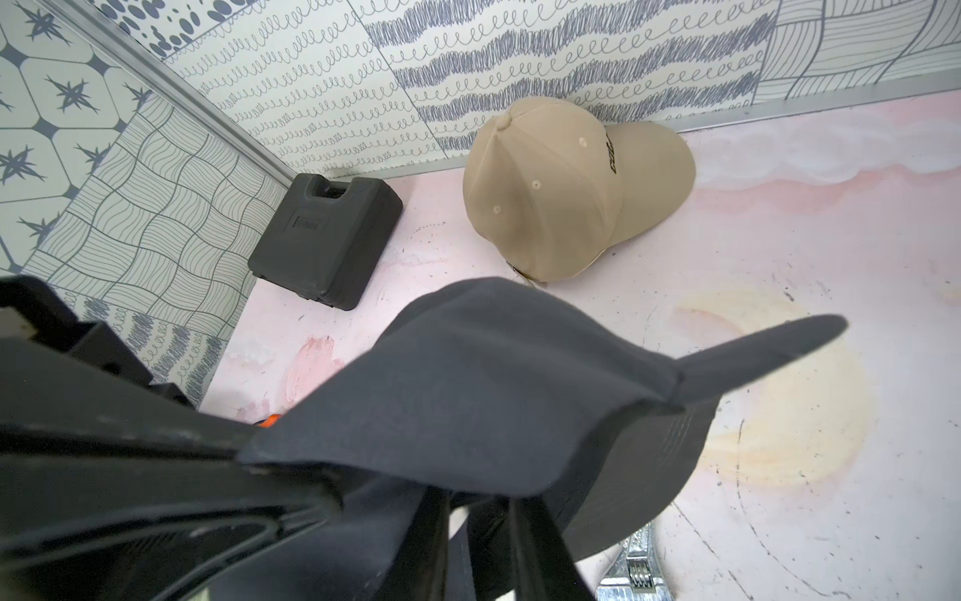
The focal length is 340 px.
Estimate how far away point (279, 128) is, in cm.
61.3
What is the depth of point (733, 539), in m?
0.246
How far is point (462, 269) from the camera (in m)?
0.449
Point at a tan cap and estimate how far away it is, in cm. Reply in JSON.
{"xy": [566, 191], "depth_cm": 31.7}
